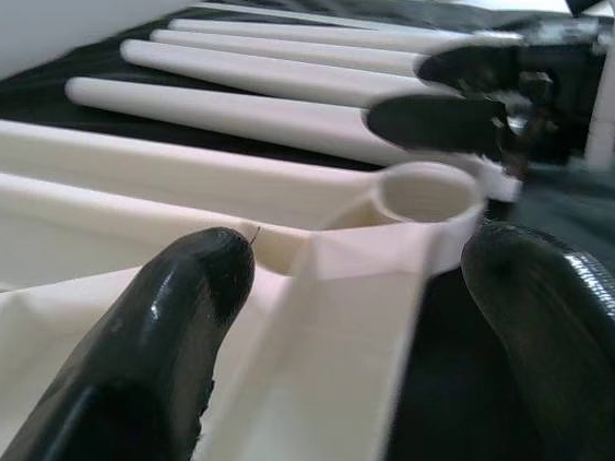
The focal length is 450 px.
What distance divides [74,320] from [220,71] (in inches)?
11.50

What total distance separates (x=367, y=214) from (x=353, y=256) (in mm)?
38

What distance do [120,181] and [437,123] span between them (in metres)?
0.199

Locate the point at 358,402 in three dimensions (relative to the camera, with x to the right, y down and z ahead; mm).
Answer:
(19, 63, 162)

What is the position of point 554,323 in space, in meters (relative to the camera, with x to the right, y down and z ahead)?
(0.040, 0.015, 0.070)

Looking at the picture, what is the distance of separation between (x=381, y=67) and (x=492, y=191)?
177mm

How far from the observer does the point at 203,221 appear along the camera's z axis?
23.4 centimetres

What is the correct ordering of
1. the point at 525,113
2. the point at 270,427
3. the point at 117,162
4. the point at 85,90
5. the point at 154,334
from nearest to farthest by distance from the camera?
1. the point at 154,334
2. the point at 270,427
3. the point at 525,113
4. the point at 117,162
5. the point at 85,90

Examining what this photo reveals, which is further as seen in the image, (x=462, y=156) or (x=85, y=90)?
(x=85, y=90)

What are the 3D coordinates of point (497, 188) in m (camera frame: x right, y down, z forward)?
(0.112, -0.025, 0.257)

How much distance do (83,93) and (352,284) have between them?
349 millimetres

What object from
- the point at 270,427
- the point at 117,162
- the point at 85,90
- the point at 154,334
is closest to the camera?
the point at 154,334

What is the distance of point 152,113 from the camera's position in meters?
0.387

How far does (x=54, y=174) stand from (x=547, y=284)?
1.054 feet

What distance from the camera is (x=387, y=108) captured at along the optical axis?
0.778 feet

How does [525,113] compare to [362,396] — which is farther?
[525,113]

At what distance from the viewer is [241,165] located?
263 millimetres

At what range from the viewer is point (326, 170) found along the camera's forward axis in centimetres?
25.4

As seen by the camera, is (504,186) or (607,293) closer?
(607,293)

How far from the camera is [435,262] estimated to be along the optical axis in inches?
8.15

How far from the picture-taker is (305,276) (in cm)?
20.1

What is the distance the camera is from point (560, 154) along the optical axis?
0.701 ft

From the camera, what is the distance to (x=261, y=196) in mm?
260
